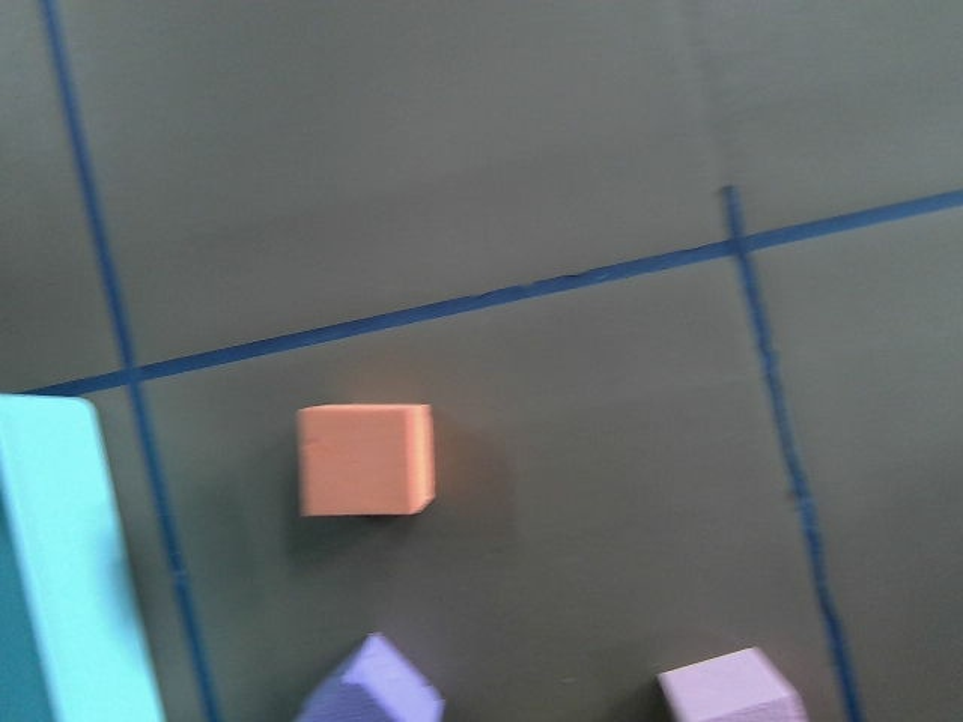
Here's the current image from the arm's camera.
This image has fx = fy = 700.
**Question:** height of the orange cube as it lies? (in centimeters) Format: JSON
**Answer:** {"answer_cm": 6.8}

